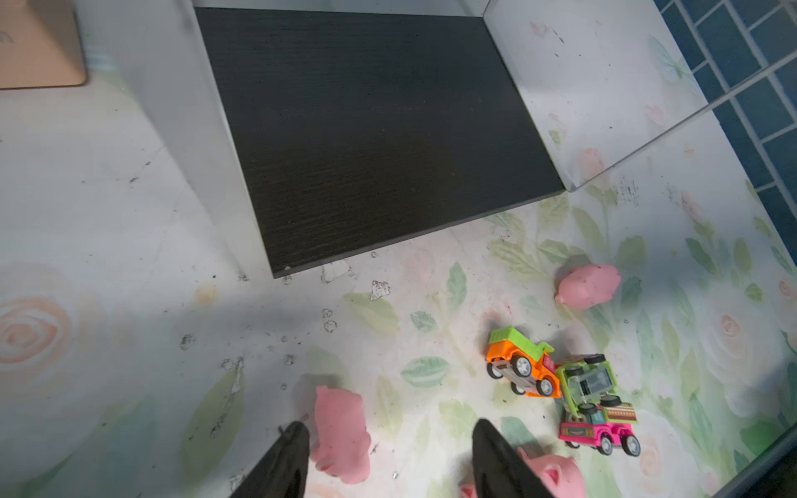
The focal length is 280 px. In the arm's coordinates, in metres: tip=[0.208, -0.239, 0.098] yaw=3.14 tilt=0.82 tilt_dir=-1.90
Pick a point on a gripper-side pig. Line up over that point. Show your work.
Gripper-side pig: at (340, 431)
Spot straight below the gripper: (352, 400)
Gap right in the picture ≈ -0.006 m
Gap up in the picture ≈ -0.013 m
Picture right, in the arm's axes = (cos(yaw), sin(yaw)) = (cos(3.14), sin(3.14)) = (-1.000, 0.002)
Picture up, in the arm's axes = (-sin(yaw), cos(yaw)) = (-0.002, -1.000)
Move = gap right × picture right + gap up × picture up = -0.006 × (-1.000, 0.002) + (-0.013) × (-0.002, -1.000) = (0.006, 0.013) m
New position = tip + move = (0.208, -0.239) + (0.006, 0.013) = (0.214, -0.226) m
Distance to move = √(0.006² + 0.013²) = 0.014 m
Lined up before the move (within 0.02 m)? 0.014 < 0.02, so yes
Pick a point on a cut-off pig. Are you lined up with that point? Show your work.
Cut-off pig: at (556, 473)
Spot straight below the gripper: (352, 400)
Gap right in the picture ≈ 0.128 m
Gap up in the picture ≈ -0.045 m
Picture right, in the arm's axes = (cos(yaw), sin(yaw)) = (cos(3.14), sin(3.14)) = (-1.000, 0.002)
Picture up, in the arm's axes = (-sin(yaw), cos(yaw)) = (-0.002, -1.000)
Move = gap right × picture right + gap up × picture up = 0.128 × (-1.000, 0.002) + (-0.045) × (-0.002, -1.000) = (-0.128, 0.045) m
New position = tip + move = (0.208, -0.239) + (-0.128, 0.045) = (0.080, -0.194) m
Distance to move = √((-0.128)² + 0.045²) = 0.136 m
Lined up (within 0.02 m)? 0.136 ≥ 0.02, so no
